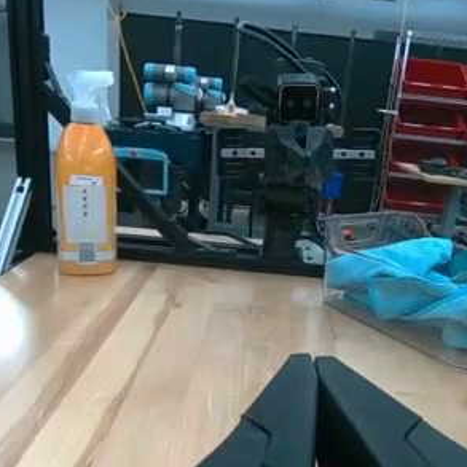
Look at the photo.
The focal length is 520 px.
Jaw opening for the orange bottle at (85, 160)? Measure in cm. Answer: Maybe 7.0 cm.
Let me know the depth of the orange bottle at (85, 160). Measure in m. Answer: Approximately 0.633 m.
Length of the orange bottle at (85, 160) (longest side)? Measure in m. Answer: About 0.246 m, I think.
